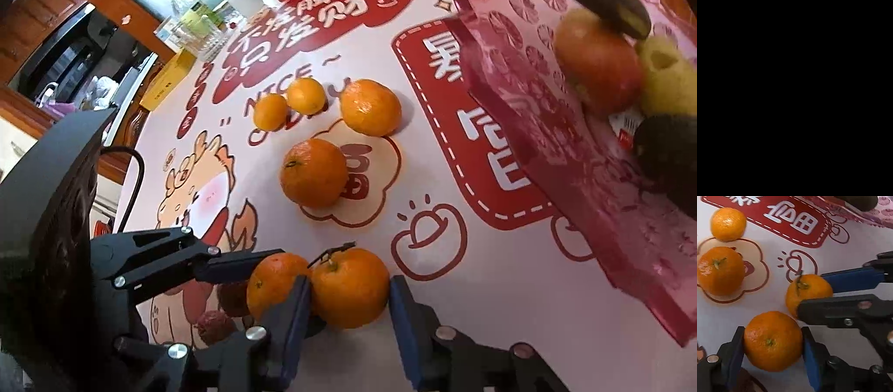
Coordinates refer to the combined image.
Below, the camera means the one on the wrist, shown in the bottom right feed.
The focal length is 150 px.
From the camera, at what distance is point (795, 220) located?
7.56 inches

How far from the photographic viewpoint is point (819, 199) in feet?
0.426

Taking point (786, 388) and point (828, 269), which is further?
point (828, 269)

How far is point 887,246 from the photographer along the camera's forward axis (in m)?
0.236

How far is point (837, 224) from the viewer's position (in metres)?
0.213

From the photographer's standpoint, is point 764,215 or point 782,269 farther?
point 764,215

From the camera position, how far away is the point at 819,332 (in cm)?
14.8

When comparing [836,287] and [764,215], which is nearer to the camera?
[836,287]

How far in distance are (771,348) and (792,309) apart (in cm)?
3.6

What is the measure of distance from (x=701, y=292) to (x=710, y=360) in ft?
0.283

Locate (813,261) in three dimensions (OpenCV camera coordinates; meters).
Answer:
(0.022, -0.038, 0.175)

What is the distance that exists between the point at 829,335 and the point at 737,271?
0.108 meters

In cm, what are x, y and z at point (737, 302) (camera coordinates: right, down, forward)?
(-5.4, 0.8, 13.7)

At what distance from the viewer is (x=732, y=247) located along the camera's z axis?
0.154 meters

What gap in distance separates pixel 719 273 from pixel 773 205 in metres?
0.147

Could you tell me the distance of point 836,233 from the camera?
20.4 cm

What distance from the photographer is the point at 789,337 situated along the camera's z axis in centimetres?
9.7
